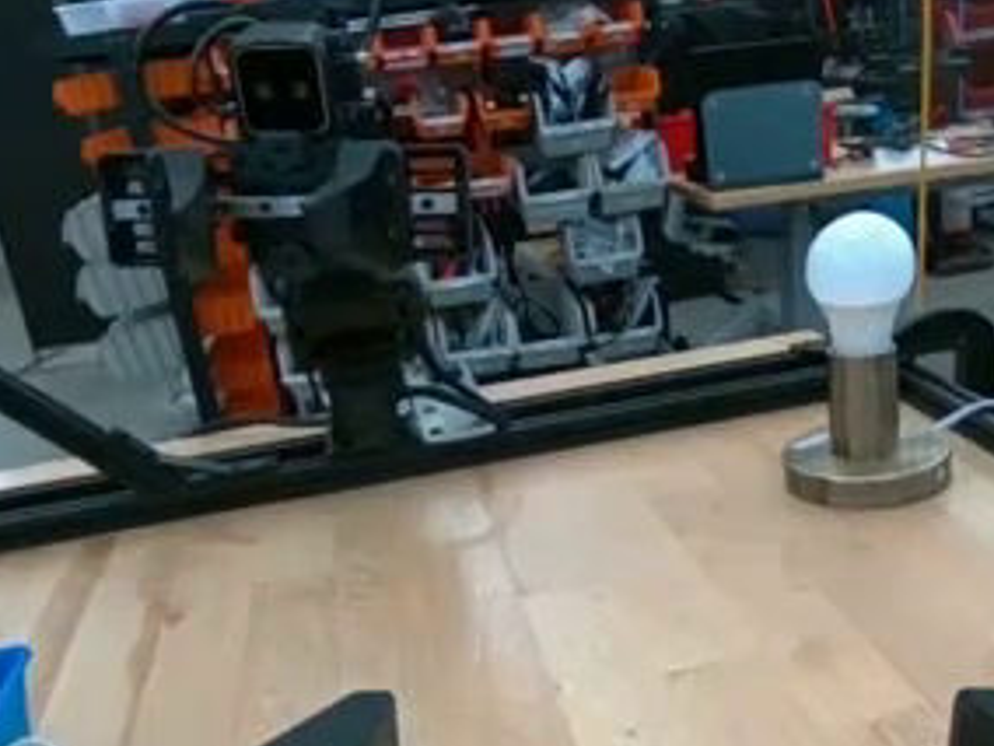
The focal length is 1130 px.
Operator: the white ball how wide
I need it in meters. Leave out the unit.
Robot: 0.054
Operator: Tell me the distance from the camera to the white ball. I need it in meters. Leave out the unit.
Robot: 0.609
